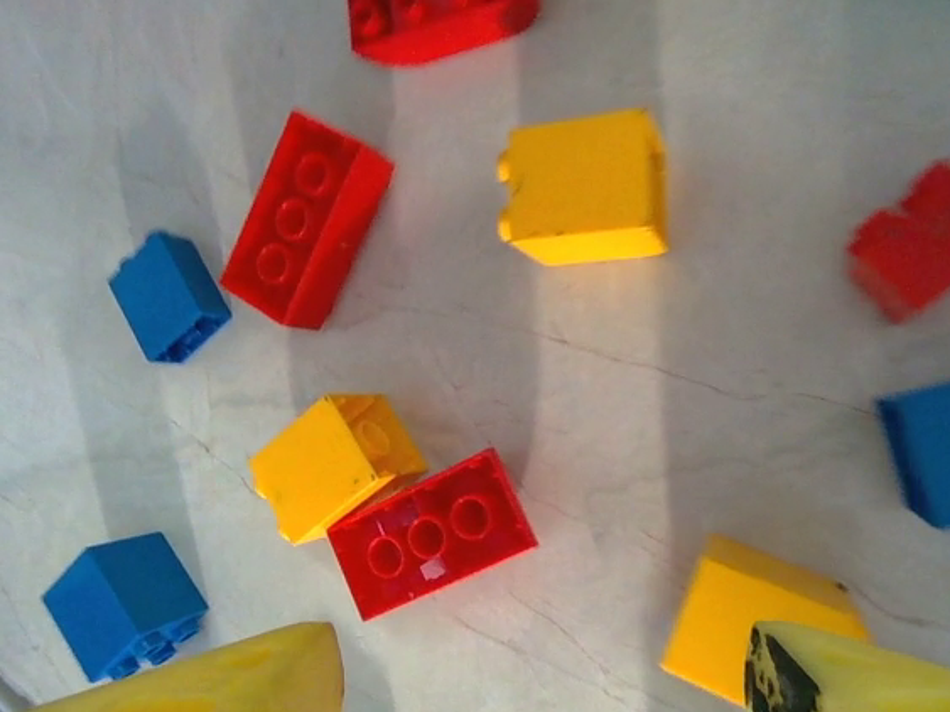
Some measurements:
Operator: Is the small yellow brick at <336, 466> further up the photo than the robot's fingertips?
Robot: yes
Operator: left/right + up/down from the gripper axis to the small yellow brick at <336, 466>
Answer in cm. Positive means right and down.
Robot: -6.1, 3.2
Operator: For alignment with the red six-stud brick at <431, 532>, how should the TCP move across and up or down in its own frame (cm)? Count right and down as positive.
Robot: -3.3, 5.1
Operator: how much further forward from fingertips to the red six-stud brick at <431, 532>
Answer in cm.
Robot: 9.7
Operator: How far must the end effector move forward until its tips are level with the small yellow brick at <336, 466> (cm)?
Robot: 10.4
